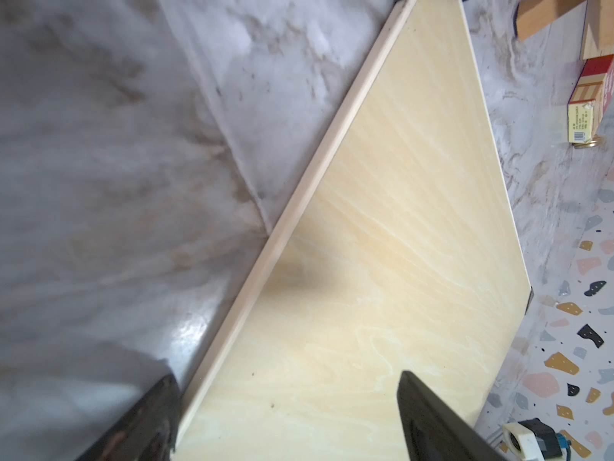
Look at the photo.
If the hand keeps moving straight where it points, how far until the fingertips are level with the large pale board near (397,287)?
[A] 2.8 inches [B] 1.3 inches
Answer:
[A]
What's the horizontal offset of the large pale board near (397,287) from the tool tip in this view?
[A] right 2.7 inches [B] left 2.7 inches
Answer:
[A]
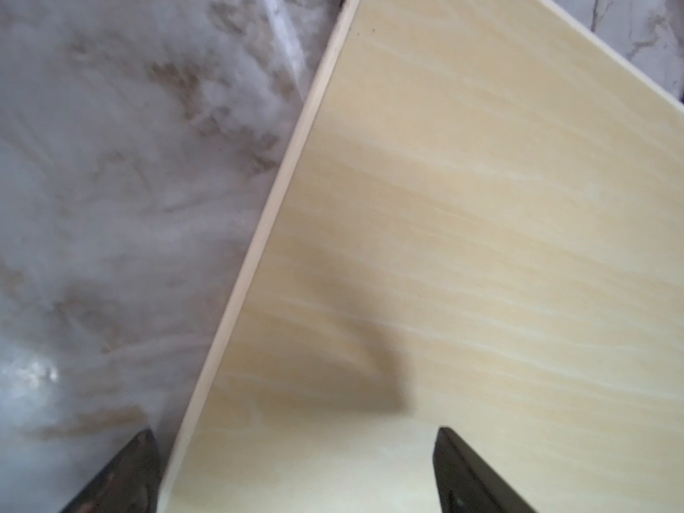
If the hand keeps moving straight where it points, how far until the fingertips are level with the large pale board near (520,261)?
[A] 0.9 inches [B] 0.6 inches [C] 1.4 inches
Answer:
[C]
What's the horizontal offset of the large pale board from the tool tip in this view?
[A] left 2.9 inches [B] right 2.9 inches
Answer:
[B]
